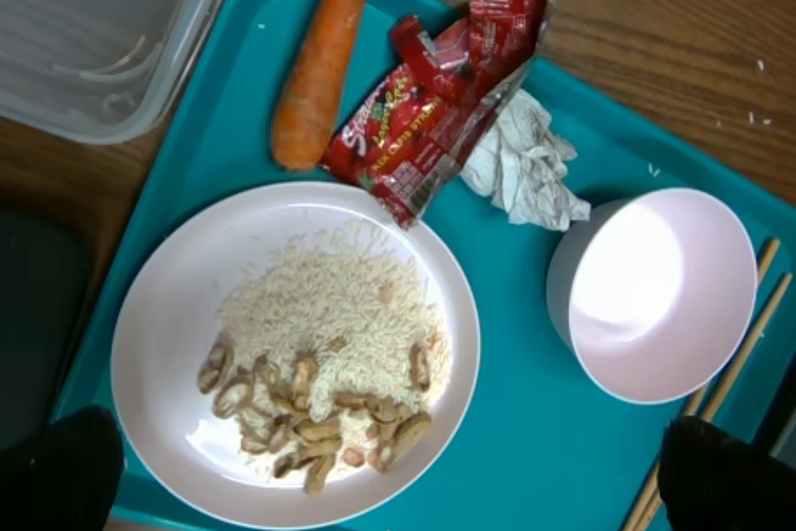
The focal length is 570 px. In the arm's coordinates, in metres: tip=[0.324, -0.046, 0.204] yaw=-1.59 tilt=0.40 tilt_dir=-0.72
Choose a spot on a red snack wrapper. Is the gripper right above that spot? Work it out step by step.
Red snack wrapper: at (400, 149)
Spot straight below the gripper: (284, 244)
Offset right in the image: about 0.057 m
Offset up in the image: about 0.048 m
Image right, in the arm's axes = (cos(yaw), sin(yaw)) = (cos(-1.59), sin(-1.59)) = (-0.019, -1.000)
Image up, in the arm's axes = (-sin(yaw), cos(yaw)) = (1.000, -0.019)
Move = offset right * image right + offset up * image up = 0.057 * (-0.019, -1.000) + 0.048 * (1.000, -0.019) = (0.047, -0.058) m
New position = tip + move = (0.324, -0.046) + (0.047, -0.058) = (0.371, -0.104) m
Distance to move = sqrt(0.047^2 + (-0.058)^2) = 0.075 m
Lined up (within 0.02 m)? 0.075 >= 0.02, so no
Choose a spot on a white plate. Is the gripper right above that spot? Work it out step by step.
White plate: at (184, 442)
Spot straight below the gripper: (284, 244)
Offset right in the image: about -0.054 m
Offset up in the image: about -0.101 m
Image right, in the arm's axes = (cos(yaw), sin(yaw)) = (cos(-1.59), sin(-1.59)) = (-0.019, -1.000)
Image up, in the arm's axes = (-sin(yaw), cos(yaw)) = (1.000, -0.019)
Move = offset right * image right + offset up * image up = -0.054 * (-0.019, -1.000) + (-0.101) * (1.000, -0.019) = (-0.100, 0.056) m
New position = tip + move = (0.324, -0.046) + (-0.100, 0.056) = (0.224, 0.010) m
Distance to move = sqrt((-0.100)^2 + 0.056^2) = 0.115 m
Lined up (within 0.02 m)? 0.115 >= 0.02, so no
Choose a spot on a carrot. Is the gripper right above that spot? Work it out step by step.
Carrot: at (304, 114)
Spot straight below the gripper: (284, 244)
Offset right in the image: about 0.009 m
Offset up in the image: about 0.064 m
Image right, in the arm's axes = (cos(yaw), sin(yaw)) = (cos(-1.59), sin(-1.59)) = (-0.019, -1.000)
Image up, in the arm's axes = (-sin(yaw), cos(yaw)) = (1.000, -0.019)
Move = offset right * image right + offset up * image up = 0.009 * (-0.019, -1.000) + 0.064 * (1.000, -0.019) = (0.064, -0.010) m
New position = tip + move = (0.324, -0.046) + (0.064, -0.010) = (0.388, -0.056) m
Distance to move = sqrt(0.064^2 + (-0.010)^2) = 0.065 m
Lined up (within 0.02 m)? 0.065 >= 0.02, so no
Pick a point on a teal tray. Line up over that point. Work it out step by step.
Teal tray: at (508, 495)
Spot straight below the gripper: (284, 244)
Offset right in the image: about 0.136 m
Offset up in the image: about -0.166 m
Image right, in the arm's axes = (cos(yaw), sin(yaw)) = (cos(-1.59), sin(-1.59)) = (-0.019, -1.000)
Image up, in the arm's axes = (-sin(yaw), cos(yaw)) = (1.000, -0.019)
Move = offset right * image right + offset up * image up = 0.136 * (-0.019, -1.000) + (-0.166) * (1.000, -0.019) = (-0.169, -0.133) m
New position = tip + move = (0.324, -0.046) + (-0.169, -0.133) = (0.155, -0.179) m
Distance to move = sqrt((-0.169)^2 + (-0.133)^2) = 0.215 m
Lined up before the move (within 0.02 m)? 0.215 >= 0.02, so no
